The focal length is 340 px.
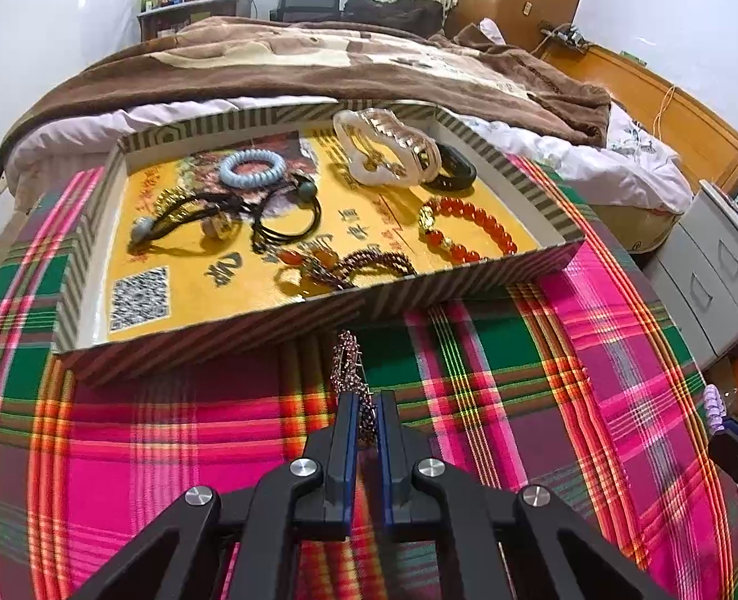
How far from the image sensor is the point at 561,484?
13.1 cm

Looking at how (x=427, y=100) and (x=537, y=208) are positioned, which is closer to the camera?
(x=537, y=208)

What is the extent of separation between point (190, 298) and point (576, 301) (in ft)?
0.835

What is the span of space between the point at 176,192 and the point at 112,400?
0.160 m

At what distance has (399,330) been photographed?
0.582 feet

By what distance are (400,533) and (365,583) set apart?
0.064 meters

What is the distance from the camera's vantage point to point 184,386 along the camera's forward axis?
0.453 feet

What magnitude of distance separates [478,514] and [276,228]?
191 millimetres

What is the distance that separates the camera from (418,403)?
153 mm

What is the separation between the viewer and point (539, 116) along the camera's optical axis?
29.49 inches

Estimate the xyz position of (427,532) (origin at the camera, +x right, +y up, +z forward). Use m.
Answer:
(0.014, -0.055, 0.066)

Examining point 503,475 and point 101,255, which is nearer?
point 503,475

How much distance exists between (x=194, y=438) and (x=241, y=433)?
0.072 feet

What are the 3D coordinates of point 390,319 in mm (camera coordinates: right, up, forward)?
(11, -11, 180)

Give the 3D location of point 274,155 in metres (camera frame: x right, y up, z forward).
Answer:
(-0.076, 0.117, 0.251)

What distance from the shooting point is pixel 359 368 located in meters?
0.149

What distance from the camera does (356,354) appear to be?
15.3cm

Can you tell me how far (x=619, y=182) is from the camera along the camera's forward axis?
64.6 cm

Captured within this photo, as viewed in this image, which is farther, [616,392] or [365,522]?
[616,392]

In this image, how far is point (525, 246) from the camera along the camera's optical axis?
0.242m

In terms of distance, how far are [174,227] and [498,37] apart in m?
2.115

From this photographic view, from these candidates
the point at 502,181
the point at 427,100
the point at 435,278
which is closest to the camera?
the point at 435,278

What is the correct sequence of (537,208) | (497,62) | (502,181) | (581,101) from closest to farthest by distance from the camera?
1. (537,208)
2. (502,181)
3. (581,101)
4. (497,62)
